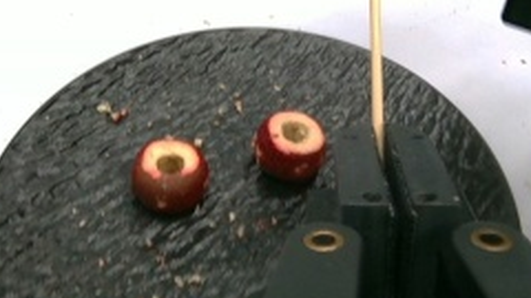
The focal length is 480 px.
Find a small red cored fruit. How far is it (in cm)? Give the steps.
Location: (171, 166)
Edge pixels: (133, 175), (209, 175)
Span in the image = 209 - 133 = 76 px
Actual span: about 2.8 cm
Depth = focal length * actual span / span in the image = 480 * 2.8 / 76 = 17.7 cm
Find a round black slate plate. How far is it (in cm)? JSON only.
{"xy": [80, 259], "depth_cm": 16.9}
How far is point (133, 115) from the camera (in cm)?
21.9
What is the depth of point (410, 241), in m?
0.077
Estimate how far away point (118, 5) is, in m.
0.296
